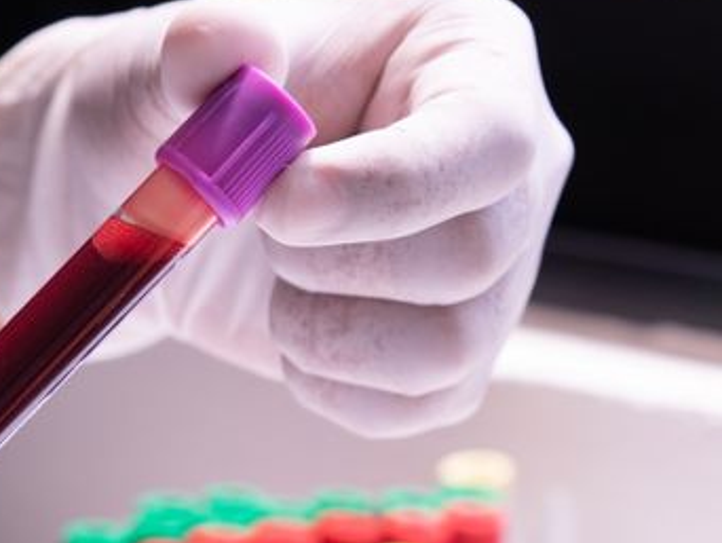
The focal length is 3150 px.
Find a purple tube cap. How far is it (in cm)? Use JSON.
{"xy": [237, 142], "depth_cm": 45.9}
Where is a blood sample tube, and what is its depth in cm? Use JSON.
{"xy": [110, 273], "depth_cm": 45.5}
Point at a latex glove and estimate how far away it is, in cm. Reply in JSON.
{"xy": [340, 218], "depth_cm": 46.4}
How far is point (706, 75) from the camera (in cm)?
72.3
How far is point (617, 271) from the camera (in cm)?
74.5
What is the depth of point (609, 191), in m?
0.75
